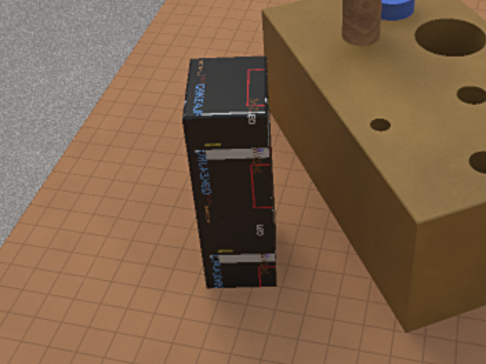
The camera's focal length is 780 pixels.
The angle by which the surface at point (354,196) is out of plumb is 0°.
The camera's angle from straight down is 47°.
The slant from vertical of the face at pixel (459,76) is 90°.
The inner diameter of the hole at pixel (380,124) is 0.8 cm.
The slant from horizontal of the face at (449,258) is 90°.
